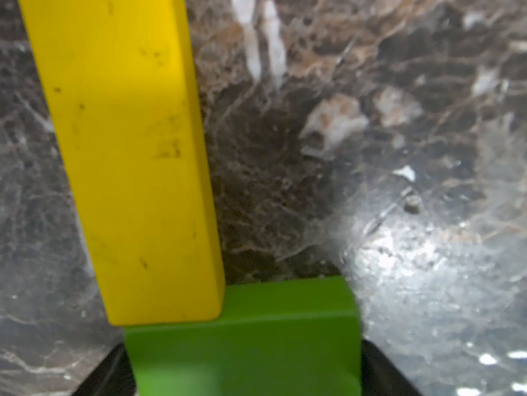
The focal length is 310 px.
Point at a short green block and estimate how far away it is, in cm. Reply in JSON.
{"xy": [275, 355], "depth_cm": 7.8}
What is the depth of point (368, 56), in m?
0.071
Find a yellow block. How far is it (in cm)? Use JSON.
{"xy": [141, 61], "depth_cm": 5.9}
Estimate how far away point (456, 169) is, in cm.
7.7
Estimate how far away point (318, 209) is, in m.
0.082
